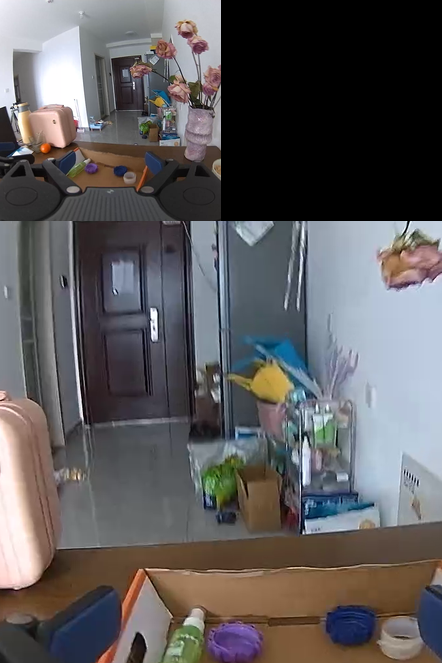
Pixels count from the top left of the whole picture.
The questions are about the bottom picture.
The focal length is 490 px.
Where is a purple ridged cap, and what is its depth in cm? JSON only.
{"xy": [236, 641], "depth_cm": 46.0}
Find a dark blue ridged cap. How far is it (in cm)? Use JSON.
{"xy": [349, 623], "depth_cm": 48.5}
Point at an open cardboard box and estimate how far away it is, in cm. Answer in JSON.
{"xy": [287, 581], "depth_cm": 50.8}
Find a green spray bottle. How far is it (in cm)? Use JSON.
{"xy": [179, 655], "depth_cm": 42.3}
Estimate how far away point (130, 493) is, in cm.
301.5
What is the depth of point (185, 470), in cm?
342.8
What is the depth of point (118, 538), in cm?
243.5
